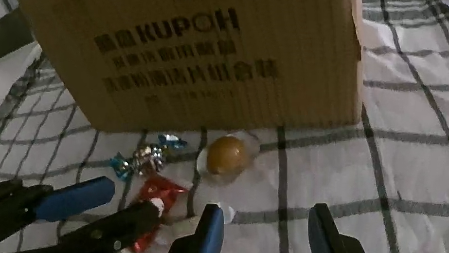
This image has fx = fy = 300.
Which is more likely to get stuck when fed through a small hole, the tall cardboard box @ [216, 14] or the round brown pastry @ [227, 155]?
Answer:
the tall cardboard box
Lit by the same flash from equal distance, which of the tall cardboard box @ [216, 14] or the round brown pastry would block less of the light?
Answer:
the round brown pastry
